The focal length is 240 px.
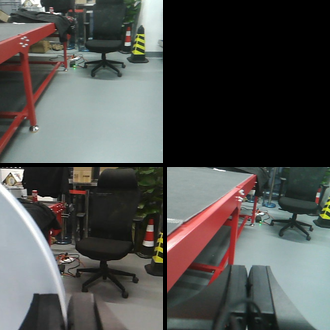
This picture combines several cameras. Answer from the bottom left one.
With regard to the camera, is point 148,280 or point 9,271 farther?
point 148,280

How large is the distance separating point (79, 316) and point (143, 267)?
2.981 m

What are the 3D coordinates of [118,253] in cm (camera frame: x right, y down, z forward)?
(31.5, 4.6, 213.8)

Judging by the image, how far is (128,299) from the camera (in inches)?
89.92

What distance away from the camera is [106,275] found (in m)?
2.475

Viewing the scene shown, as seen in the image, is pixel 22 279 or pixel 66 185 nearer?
pixel 22 279

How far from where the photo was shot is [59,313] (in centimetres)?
9.5

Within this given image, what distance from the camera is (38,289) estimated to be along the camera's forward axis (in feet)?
0.397

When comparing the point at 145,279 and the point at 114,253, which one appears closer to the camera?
the point at 114,253

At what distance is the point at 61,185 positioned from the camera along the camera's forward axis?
257.4cm

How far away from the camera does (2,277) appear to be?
13.3 cm

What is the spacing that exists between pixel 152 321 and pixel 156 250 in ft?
3.419

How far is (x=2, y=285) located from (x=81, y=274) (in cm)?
262.8

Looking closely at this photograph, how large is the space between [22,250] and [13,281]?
0.021 meters

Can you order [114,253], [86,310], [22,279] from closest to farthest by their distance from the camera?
[86,310] < [22,279] < [114,253]

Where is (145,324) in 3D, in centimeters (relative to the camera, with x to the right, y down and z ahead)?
(47.9, 58.0, 192.6)

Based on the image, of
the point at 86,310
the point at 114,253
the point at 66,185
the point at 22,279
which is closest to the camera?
the point at 86,310

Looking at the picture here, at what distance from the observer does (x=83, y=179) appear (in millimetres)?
3352

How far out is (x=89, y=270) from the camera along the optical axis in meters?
2.609

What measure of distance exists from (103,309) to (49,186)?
103.17 inches

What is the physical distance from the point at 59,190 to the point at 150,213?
120.7 centimetres

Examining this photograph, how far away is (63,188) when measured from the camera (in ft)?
8.462

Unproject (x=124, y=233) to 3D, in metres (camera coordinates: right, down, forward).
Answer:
(0.432, -0.149, 2.466)
